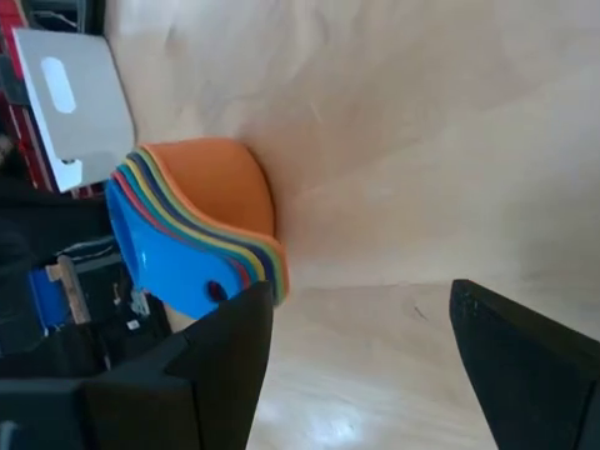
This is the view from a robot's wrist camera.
Q: Would you say the point at <519, 388> sits under 10 cm away from the camera?
A) No B) Yes
A: B
Q: what is distance of the point at <316, 411> to the camera
A) 24.6 cm B) 14.8 cm
A: A
Q: What's the distance to the point at <436, 204> from the camera position?
A) 8.0 cm B) 12.6 cm C) 19.9 cm D) 5.1 cm
A: B
